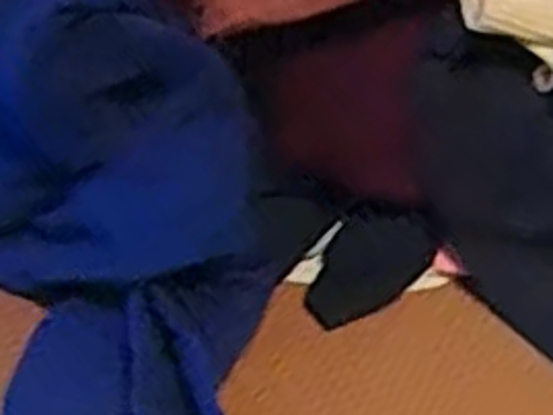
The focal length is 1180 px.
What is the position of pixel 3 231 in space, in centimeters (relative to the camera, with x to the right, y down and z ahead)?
(-21.3, 1.8, 94.3)

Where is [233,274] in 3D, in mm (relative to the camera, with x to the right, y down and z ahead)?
(-33, 51, 918)

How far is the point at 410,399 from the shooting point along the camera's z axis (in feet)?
2.908

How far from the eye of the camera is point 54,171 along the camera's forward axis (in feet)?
3.148

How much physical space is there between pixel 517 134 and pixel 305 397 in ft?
0.871

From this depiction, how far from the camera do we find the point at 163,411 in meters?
0.820

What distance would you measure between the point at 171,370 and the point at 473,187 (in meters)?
0.287

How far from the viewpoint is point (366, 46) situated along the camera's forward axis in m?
0.940

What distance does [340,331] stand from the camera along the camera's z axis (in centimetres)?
92.4

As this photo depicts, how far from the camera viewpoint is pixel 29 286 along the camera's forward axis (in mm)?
912

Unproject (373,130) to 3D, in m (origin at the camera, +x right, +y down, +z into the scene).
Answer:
(0.079, -0.063, 0.954)

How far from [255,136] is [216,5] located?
11.2 centimetres

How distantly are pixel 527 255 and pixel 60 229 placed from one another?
0.366 metres

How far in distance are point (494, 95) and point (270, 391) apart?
289mm

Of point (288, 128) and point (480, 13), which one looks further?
point (288, 128)

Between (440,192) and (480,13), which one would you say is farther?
(440,192)

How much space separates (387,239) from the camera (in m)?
0.958

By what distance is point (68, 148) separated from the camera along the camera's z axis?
3.155ft

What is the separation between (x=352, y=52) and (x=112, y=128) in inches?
7.87

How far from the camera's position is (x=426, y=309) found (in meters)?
0.944
